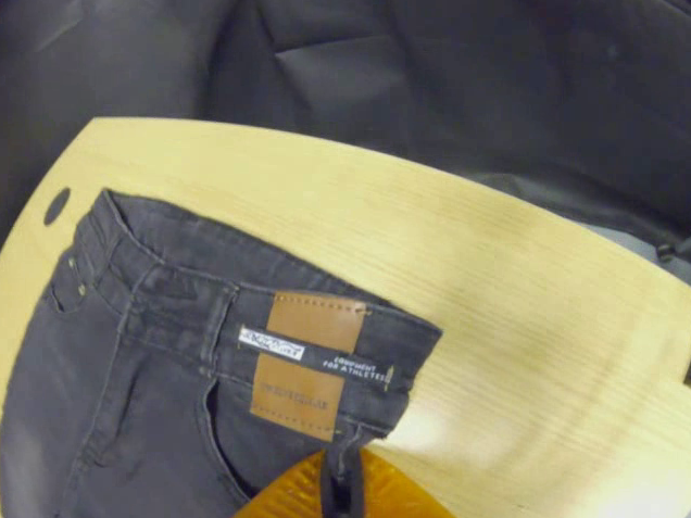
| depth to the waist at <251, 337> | 16 centimetres |
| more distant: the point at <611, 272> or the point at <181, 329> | The point at <181, 329> |
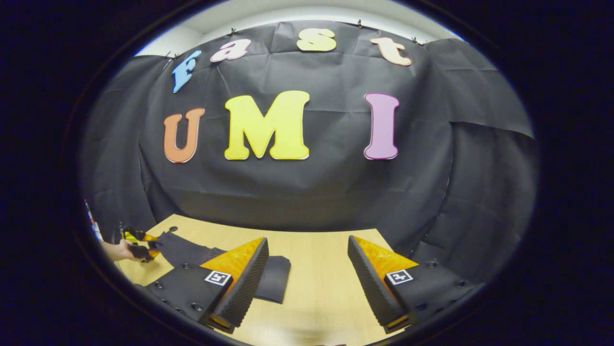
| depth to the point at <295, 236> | 67 centimetres |
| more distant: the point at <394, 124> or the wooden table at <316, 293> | The point at <394, 124> |
